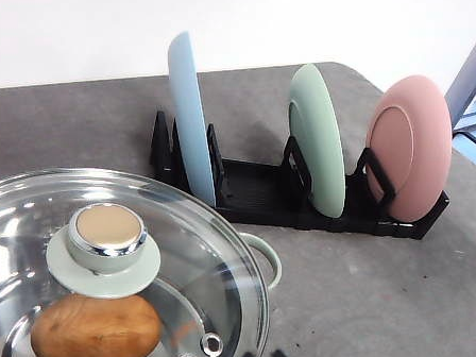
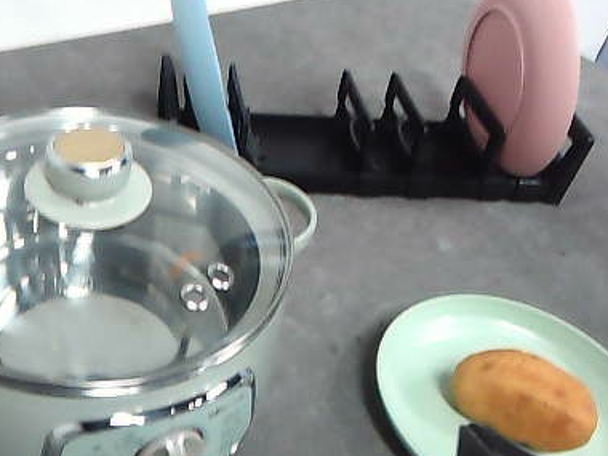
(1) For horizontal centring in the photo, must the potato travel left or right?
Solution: left
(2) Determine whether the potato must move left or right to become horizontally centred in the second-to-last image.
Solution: right
